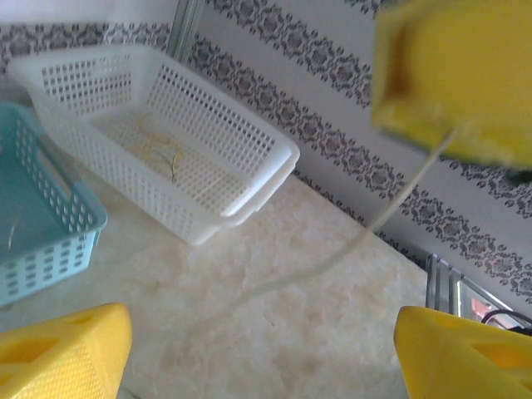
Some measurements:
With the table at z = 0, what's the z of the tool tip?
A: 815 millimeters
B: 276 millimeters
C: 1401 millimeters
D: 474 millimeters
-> B
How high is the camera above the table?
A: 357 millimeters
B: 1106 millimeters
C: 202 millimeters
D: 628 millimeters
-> A
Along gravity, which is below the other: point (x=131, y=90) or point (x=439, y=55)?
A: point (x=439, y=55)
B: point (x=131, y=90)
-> B
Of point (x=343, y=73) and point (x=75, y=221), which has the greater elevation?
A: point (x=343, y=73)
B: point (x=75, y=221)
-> A
